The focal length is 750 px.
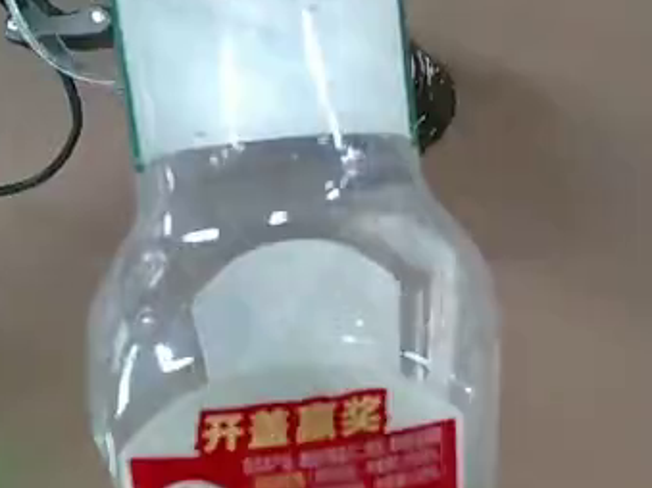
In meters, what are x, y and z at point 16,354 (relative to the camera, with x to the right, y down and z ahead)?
(-0.318, 0.114, 0.792)

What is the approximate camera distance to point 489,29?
601mm

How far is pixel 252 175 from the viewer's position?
107 mm

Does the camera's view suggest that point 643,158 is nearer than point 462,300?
No

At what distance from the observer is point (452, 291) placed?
0.11m

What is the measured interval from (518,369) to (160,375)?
1.714 ft

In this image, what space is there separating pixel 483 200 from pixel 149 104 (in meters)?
0.52

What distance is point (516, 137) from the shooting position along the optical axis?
1.938 feet

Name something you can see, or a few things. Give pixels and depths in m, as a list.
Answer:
- drink (283, 271): 0.103 m

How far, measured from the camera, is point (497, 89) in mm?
597

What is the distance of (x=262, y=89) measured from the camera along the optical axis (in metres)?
0.11

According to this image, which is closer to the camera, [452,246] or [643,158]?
[452,246]

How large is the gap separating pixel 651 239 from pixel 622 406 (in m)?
0.13

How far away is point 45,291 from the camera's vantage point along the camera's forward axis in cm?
77.8

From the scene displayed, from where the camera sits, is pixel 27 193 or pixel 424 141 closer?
pixel 424 141

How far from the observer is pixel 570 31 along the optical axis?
574mm

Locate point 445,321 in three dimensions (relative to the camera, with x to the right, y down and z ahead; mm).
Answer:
(17, 11, 105)
